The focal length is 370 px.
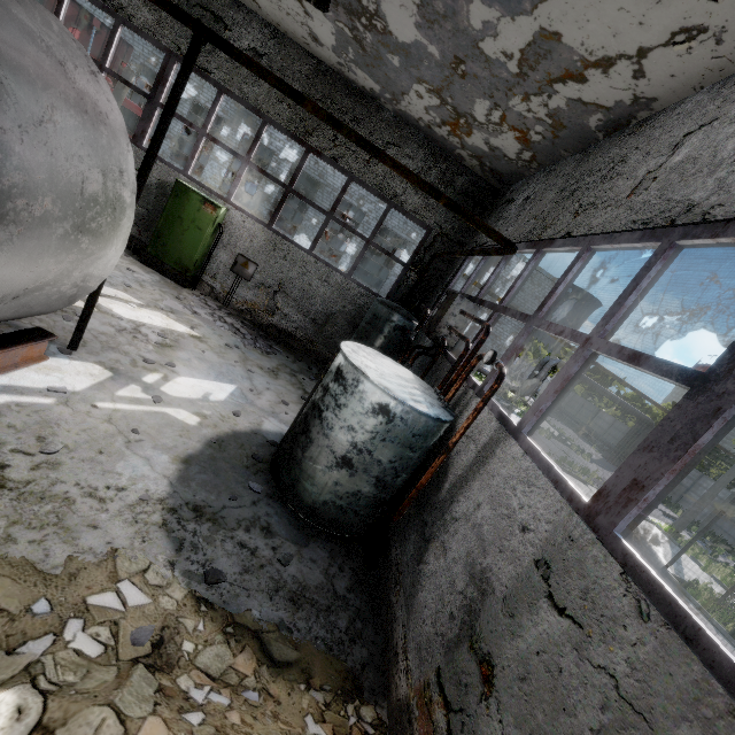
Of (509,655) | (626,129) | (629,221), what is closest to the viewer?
(509,655)

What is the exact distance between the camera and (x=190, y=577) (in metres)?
3.48

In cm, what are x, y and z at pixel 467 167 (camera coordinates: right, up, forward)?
(276, 550, 1009)

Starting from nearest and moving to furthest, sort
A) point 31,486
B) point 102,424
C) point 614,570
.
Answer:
point 614,570 → point 31,486 → point 102,424

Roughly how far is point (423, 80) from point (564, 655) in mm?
9158

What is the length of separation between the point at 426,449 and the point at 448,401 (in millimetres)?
814

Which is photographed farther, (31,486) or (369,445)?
(369,445)

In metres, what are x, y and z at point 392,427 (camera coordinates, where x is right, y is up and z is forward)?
(0.31, -0.76, 4.61)

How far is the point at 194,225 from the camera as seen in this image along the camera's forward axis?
9.98 m

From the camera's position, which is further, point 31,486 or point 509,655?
point 31,486

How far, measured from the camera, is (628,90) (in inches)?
187

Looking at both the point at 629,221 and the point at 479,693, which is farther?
the point at 629,221

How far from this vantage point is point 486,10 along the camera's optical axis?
4.92 meters

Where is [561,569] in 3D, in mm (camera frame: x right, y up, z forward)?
(1374, -1431, 2609)

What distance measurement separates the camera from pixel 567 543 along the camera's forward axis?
8.75 feet

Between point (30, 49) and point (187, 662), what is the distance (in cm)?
511

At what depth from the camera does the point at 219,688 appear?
282 centimetres

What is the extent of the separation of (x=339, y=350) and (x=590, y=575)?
3663 millimetres

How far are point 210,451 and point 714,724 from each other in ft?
16.8

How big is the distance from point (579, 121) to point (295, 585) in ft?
25.4

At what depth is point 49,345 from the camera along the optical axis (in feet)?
17.1

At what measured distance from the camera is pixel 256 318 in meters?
11.2

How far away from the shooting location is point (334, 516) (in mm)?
4980
